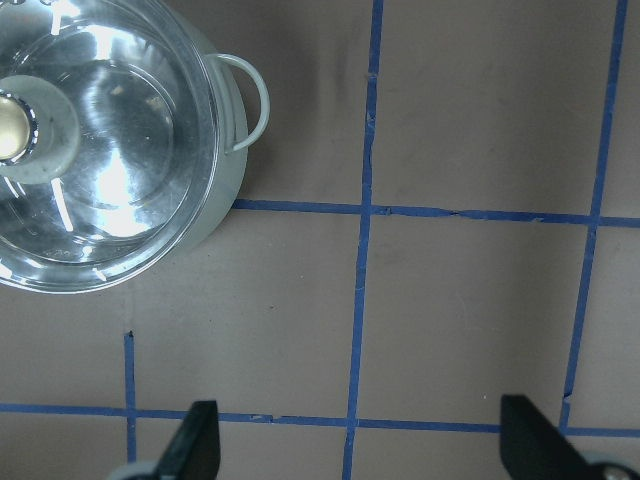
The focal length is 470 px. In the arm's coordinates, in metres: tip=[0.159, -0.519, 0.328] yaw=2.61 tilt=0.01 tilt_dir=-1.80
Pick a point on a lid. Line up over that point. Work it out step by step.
Lid: at (110, 132)
Going straight down, the gripper lands at: (335, 264)
Gap right in the picture ≈ -0.183 m
Gap up in the picture ≈ 0.127 m
Picture right, in the arm's axes = (cos(yaw), sin(yaw)) = (cos(2.61), sin(2.61)) = (-0.862, 0.507)
Picture up, in the arm's axes = (-sin(yaw), cos(yaw)) = (-0.507, -0.862)
Move = gap right × picture right + gap up × picture up = -0.183 × (-0.862, 0.507) + 0.127 × (-0.507, -0.862) = (0.093, -0.202) m
Goal = tip + move = (0.159, -0.519) + (0.093, -0.202) = (0.252, -0.721) m
Length of the move = √(0.093² + (-0.202)²) = 0.222 m
Lined up before the move (within 0.02 m)? 0.222 ≥ 0.02, so no
